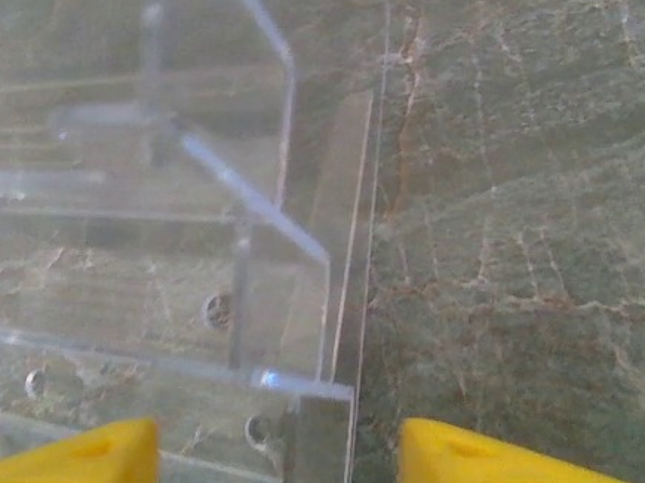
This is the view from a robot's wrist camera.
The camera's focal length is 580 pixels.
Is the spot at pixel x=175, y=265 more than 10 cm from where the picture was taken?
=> yes
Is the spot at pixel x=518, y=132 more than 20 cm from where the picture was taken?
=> no
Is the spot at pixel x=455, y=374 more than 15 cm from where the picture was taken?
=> no
